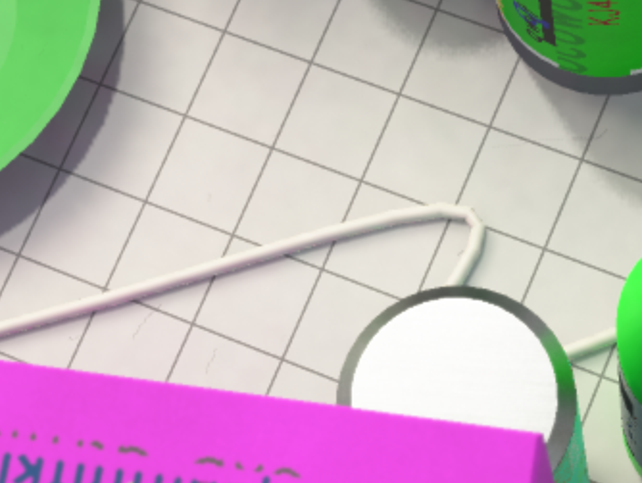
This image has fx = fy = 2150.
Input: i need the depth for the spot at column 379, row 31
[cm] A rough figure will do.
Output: 64 centimeters
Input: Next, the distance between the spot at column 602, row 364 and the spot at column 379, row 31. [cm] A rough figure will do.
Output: 12 centimeters
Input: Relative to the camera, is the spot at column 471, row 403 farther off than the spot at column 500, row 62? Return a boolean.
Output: false
